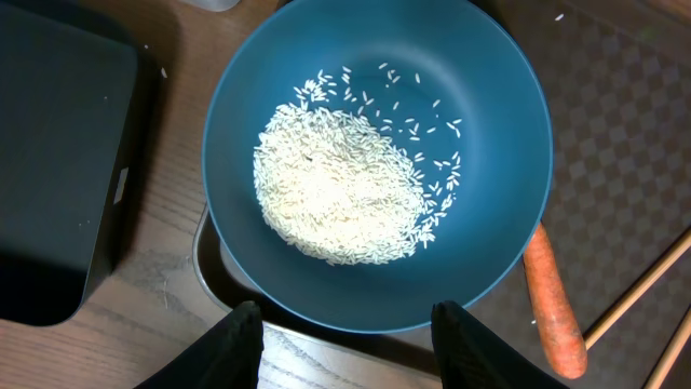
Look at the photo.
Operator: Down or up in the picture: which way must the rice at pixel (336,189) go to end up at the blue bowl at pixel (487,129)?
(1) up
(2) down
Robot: (1)
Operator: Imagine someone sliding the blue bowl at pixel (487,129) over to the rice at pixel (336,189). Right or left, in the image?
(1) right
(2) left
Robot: (2)
